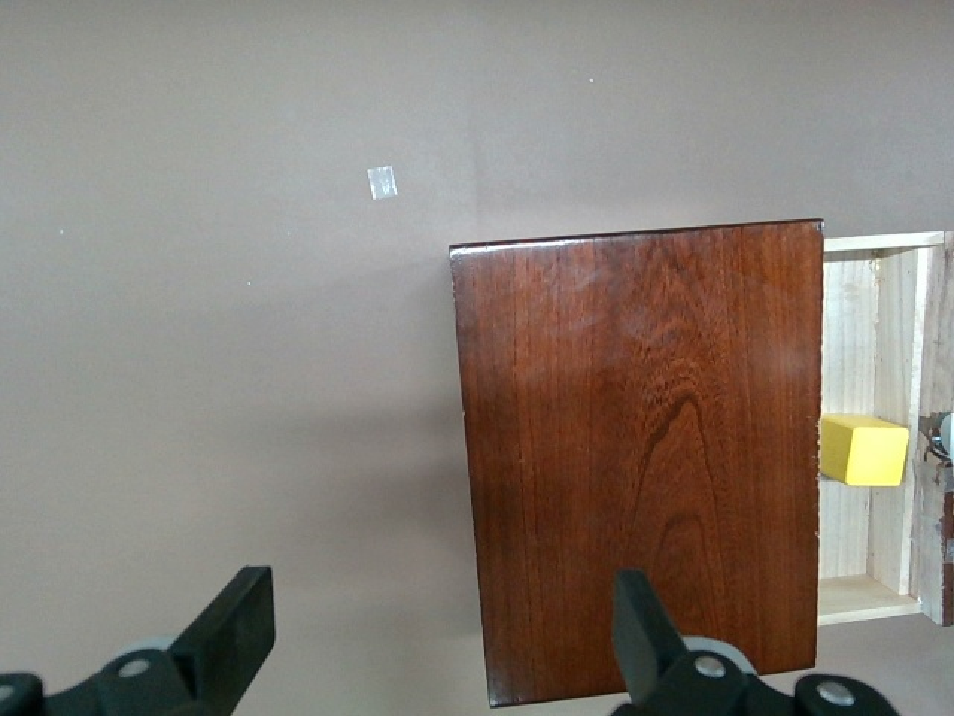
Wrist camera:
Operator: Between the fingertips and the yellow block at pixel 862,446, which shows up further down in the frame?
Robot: In the frame, the fingertips appear further down.
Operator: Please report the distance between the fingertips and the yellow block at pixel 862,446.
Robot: The separation between the fingertips and the yellow block at pixel 862,446 measures 43.1 centimetres.
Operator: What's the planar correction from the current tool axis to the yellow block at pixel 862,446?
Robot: In the tool frame, pointing the fingers straight at the yellow block at pixel 862,446 calls for a shift of 31.5 centimetres to the right and 3.0 centimetres down.
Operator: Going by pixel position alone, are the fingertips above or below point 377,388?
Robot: The fingertips appear below point 377,388 in the picture.
